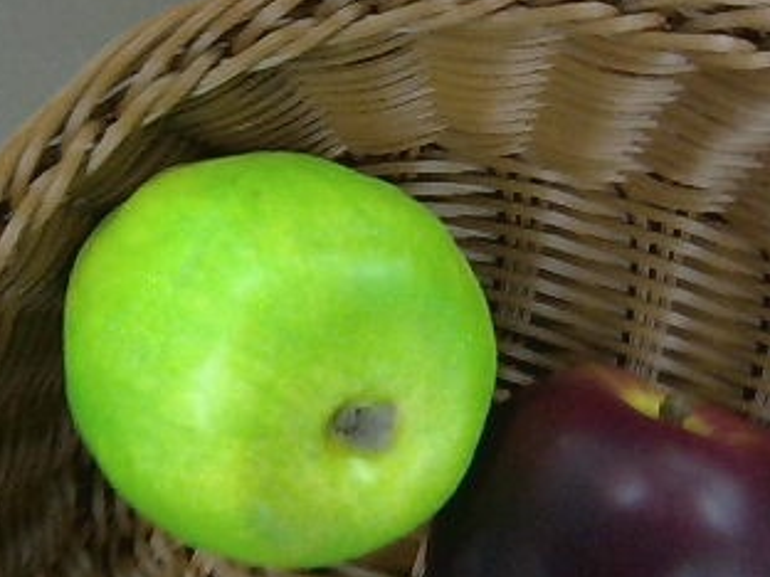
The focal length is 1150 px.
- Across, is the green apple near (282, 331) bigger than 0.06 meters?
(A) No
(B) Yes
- B
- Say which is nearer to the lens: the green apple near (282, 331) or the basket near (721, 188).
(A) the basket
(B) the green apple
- B
